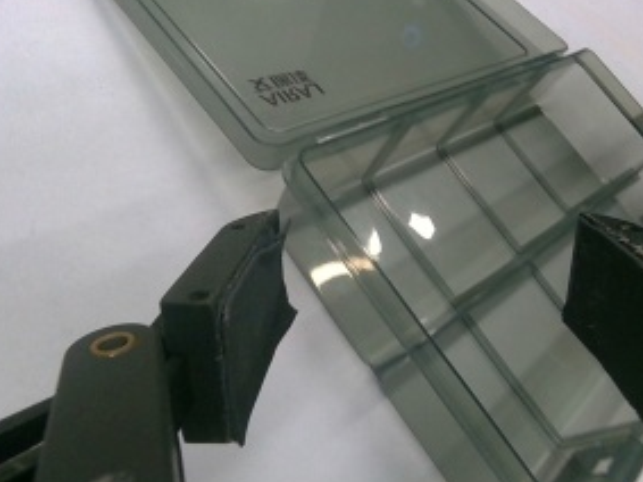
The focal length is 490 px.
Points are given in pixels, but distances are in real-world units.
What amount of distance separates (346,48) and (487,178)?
9.2cm

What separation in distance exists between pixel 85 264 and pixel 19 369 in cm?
3.2

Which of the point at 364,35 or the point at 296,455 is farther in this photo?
the point at 364,35

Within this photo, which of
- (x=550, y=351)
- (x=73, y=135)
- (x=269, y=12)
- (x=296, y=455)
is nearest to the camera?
(x=296, y=455)

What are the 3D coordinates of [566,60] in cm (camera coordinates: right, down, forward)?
(12.5, -9.2, 23.7)

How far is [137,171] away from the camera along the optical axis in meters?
0.171

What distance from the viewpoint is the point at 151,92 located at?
0.617 feet

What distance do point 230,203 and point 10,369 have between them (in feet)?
0.258

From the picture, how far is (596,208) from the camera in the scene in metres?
0.246

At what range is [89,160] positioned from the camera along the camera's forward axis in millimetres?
168

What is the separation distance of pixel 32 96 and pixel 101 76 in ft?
0.076

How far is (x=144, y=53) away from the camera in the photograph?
19.6 centimetres

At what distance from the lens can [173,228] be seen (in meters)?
0.166

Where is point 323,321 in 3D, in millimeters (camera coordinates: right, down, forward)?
(1, 27, 167)

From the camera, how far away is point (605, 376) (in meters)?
0.197

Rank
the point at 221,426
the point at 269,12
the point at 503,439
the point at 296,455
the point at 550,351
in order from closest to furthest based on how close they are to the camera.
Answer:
1. the point at 221,426
2. the point at 503,439
3. the point at 296,455
4. the point at 550,351
5. the point at 269,12

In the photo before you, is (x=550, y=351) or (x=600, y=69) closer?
(x=550, y=351)

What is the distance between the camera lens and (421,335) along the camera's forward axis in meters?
0.130

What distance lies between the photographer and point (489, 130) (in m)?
0.247

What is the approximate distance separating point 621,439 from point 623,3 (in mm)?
387

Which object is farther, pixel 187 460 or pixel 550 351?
pixel 550 351

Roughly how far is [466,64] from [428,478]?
21.2 centimetres

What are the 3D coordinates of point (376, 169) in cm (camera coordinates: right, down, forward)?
(2.3, -2.9, 20.2)
